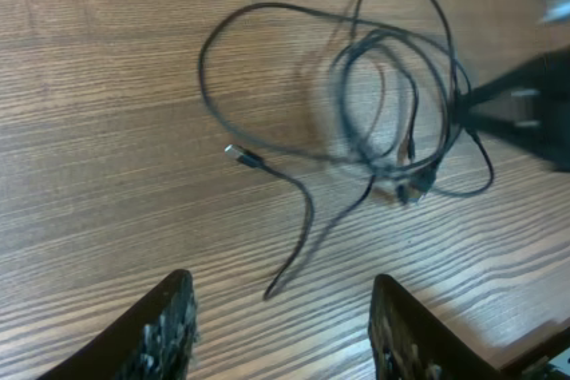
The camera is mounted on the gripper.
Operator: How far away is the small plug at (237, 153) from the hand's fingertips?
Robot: 26.8 centimetres
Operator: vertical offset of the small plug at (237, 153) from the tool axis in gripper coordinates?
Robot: down: 9.5 centimetres
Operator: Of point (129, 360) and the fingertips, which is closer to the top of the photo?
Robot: the fingertips
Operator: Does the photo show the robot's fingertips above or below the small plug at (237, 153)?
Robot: below
